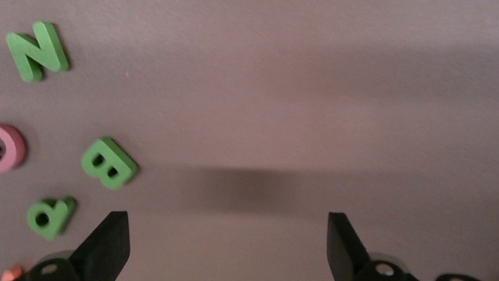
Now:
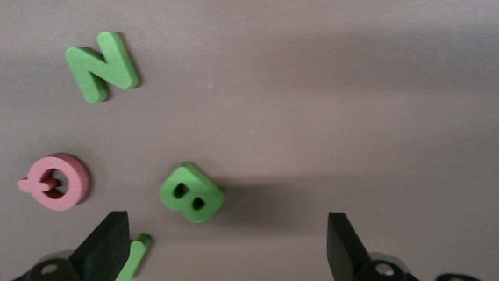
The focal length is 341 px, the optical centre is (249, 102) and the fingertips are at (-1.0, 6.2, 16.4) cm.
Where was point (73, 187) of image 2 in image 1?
[9, 153]
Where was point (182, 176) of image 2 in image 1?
[101, 148]
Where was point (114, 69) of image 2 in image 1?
[46, 54]
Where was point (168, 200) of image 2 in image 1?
[88, 168]
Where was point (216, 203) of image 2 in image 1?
[128, 173]
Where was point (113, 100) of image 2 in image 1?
[46, 80]
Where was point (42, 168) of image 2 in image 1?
out of view
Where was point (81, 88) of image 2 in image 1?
[19, 68]
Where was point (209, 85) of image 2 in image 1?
[127, 73]
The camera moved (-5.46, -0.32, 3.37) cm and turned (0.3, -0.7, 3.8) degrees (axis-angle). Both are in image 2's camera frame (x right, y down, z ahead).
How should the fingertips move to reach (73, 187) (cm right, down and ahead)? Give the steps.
Same point in image 1: (9, 153)
Lens distortion: small
Corrected for the turn = (9, 153) rotated by (-0.3, 0.7, -3.8) degrees = (19, 170)
Disparity in x = 19 − 73 = -54 px
Pixels from centre = 19 − 249 = -230 px
Depth = (focal length × move right − pixels from centre × move ahead) / disparity = (341 × (-5.46) − (-230) × 3.37) / (-54) = (-1861.86 − (-775.1)) / (-54) = -1086.76 / (-54) = 20.1 cm
Right of the camera = (x − centre x) × depth / focal length = (73 − 249) × 20.1 / 341 = -10.4 cm
Down from the camera = (y − centre y) × depth / focal length = (187 − 102) × 20.1 / 341 = 5.0 cm
Offset = (right, down, depth) − fingertips = (-10.4, 5.0, 20.1) − (-1.0, 6.2, 16.4) = (-9.4, -1.2, 3.7) cm
Between the fingers? no
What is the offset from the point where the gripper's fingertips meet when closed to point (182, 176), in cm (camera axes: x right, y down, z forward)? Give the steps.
Same point in image 1: (101, 148)
Lens distortion: small
Corrected for the turn = (101, 148) rotated by (-0.3, 0.7, -3.8) degrees = (109, 159)
Disparity in x = 109 − 182 = -73 px
Pixels from centre = 109 − 249 = -140 px
Depth = (focal length × move right − pixels from centre × move ahead) / disparity = (341 × (-5.46) − (-140) × 3.37) / (-73) = (-1861.86 − (-471.8)) / (-73) = -1390.06 / (-73) = 19.0 cm
Right of the camera = (x − centre x) × depth / focal length = (182 − 249) × 19.0 / 341 = -3.7 cm
Down from the camera = (y − centre y) × depth / focal length = (176 − 102) × 19.0 / 341 = 4.1 cm
Offset = (right, down, depth) − fingertips = (-3.7, 4.1, 19.0) − (-1.0, 6.2, 16.4) = (-2.7, -2.1, 2.6) cm
Between the fingers? no
